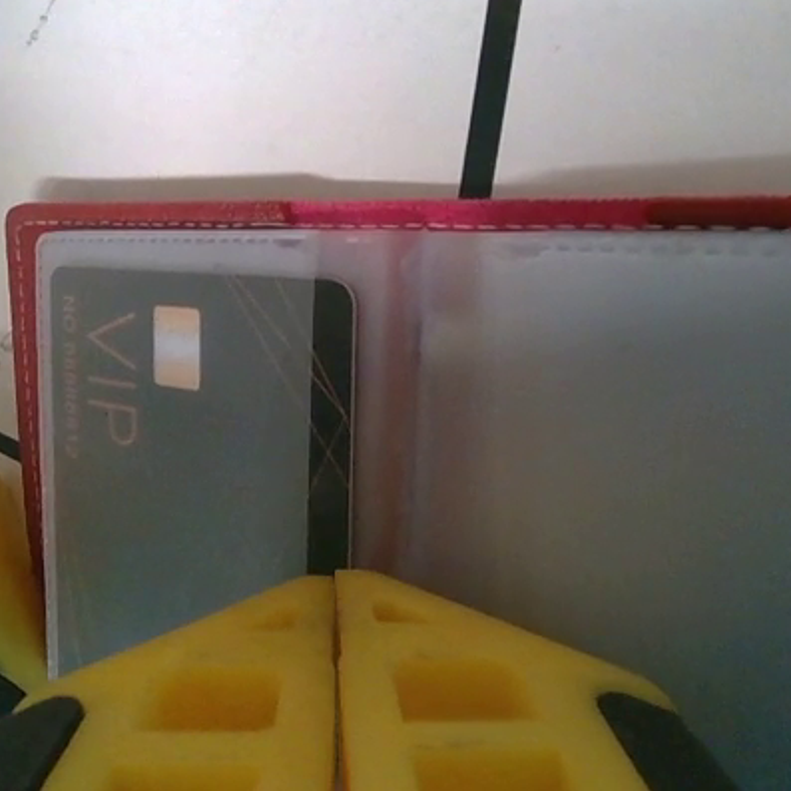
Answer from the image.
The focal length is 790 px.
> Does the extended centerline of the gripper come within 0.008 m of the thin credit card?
no
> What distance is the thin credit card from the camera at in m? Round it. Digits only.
0.10
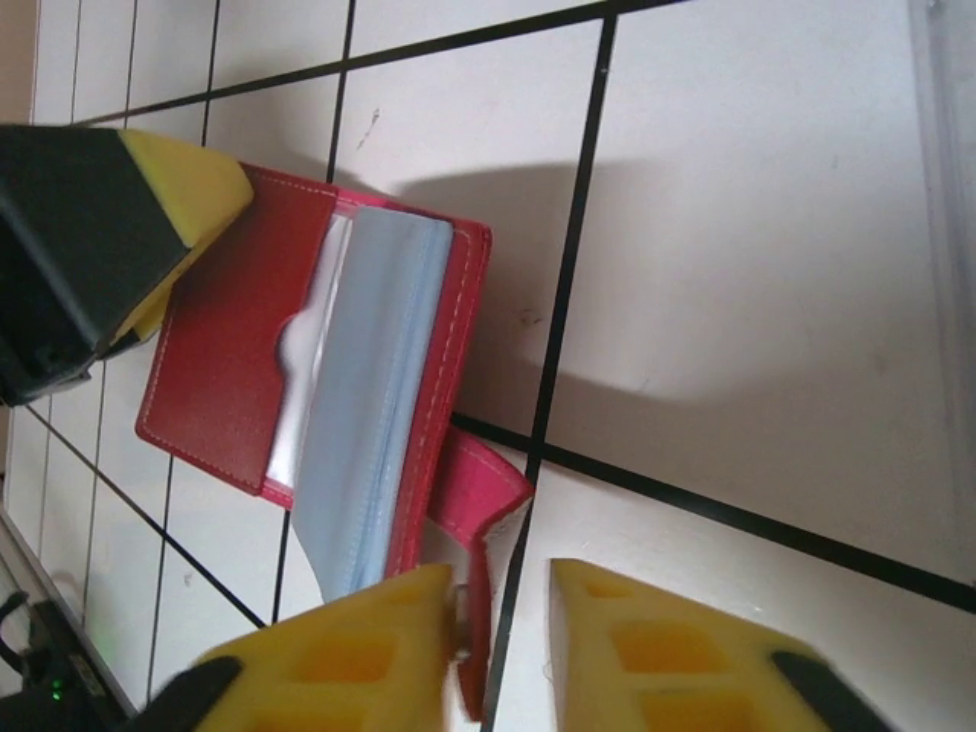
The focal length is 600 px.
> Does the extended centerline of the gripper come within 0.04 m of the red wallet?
no
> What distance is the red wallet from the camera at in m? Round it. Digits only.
0.19
